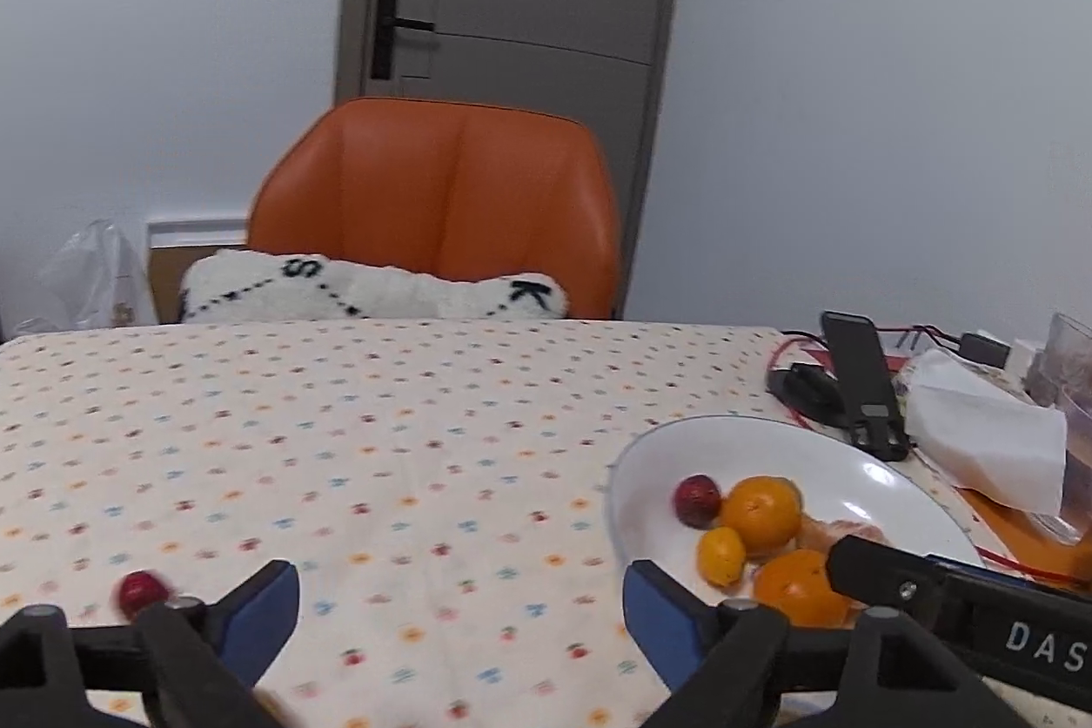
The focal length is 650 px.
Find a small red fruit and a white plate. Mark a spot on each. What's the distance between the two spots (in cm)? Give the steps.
Small red fruit: pixel (695, 497), depth: about 30.0 cm
White plate: pixel (840, 481), depth: about 31.9 cm
Difference across the image: about 9.9 cm
Depth difference = 31.9 - 30.0 = 1.9 cm
Total distance = sqrt(difference across the image^2 + depth difference^2) = sqrt(9.9^2 + 1.9^2) = 10.1 cm
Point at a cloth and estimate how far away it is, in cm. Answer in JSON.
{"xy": [231, 285], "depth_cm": 72.8}
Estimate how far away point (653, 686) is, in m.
0.229
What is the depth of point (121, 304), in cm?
137.3
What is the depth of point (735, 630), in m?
0.091
